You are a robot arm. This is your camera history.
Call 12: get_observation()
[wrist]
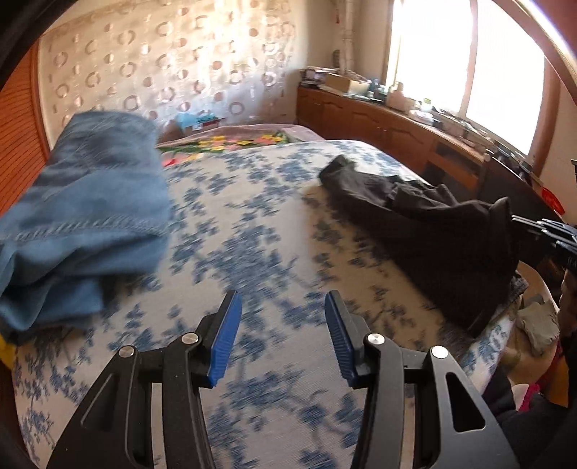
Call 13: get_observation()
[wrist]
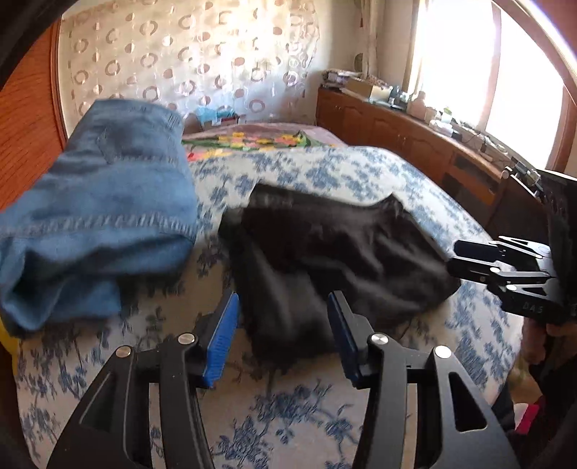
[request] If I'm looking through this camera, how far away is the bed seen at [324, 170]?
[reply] Approx. 32.9 centimeters
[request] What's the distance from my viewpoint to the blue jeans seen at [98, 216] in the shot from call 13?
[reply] Approx. 10.9 centimeters
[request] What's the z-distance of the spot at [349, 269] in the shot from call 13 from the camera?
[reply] Approx. 15.6 centimeters
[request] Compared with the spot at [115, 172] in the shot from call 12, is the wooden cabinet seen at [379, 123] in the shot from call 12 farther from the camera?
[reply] Yes
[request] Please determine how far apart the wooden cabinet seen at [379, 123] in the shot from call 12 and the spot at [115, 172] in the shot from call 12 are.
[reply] Approx. 158.9 centimeters
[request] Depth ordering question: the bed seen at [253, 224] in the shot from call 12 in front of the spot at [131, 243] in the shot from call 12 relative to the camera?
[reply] No
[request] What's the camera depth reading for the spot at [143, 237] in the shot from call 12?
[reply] Approx. 15.3 centimeters
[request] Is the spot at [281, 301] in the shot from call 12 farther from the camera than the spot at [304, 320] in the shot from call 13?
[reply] Yes
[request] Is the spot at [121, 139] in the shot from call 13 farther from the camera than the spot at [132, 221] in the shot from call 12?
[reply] Yes
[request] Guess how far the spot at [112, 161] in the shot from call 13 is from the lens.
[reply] Approx. 15.4 centimeters
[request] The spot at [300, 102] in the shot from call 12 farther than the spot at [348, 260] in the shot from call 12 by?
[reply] Approx. 171.9 centimeters
